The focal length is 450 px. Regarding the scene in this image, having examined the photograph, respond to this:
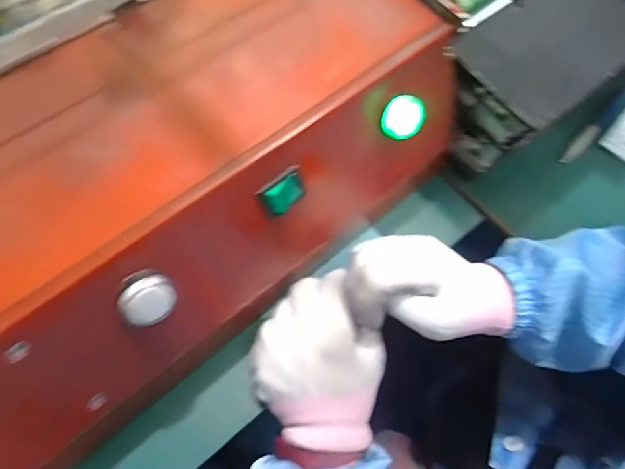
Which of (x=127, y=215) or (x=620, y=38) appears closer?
(x=127, y=215)

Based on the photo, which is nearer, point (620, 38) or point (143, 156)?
point (143, 156)

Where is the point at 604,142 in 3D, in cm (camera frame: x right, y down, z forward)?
(29.8, -9.3, 44.5)

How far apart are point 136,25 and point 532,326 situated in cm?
35.1

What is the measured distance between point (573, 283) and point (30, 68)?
0.391 m

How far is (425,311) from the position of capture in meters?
0.321

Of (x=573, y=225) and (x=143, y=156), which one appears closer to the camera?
(x=143, y=156)

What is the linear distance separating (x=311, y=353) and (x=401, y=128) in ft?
0.556

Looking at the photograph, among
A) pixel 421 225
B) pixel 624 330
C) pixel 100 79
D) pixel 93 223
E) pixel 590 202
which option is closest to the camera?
pixel 93 223

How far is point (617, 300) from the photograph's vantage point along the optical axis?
32.9 centimetres

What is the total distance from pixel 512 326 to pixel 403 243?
104 millimetres

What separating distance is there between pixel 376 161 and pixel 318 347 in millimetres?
150

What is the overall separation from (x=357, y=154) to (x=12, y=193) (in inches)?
8.94

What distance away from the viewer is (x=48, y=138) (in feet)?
0.887

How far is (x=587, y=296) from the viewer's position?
329mm

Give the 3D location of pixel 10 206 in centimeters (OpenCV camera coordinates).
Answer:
(-16.5, -1.6, 25.5)

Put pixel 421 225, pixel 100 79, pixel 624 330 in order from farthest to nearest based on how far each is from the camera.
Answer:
pixel 421 225 > pixel 624 330 > pixel 100 79

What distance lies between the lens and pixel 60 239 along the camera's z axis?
251 mm

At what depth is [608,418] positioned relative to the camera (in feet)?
1.899

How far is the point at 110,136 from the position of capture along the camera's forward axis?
271 millimetres

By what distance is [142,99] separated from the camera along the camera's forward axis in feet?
0.910

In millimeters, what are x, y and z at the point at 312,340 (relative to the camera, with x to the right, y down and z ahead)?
(0, 74, 323)

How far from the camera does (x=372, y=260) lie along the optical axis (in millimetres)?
323
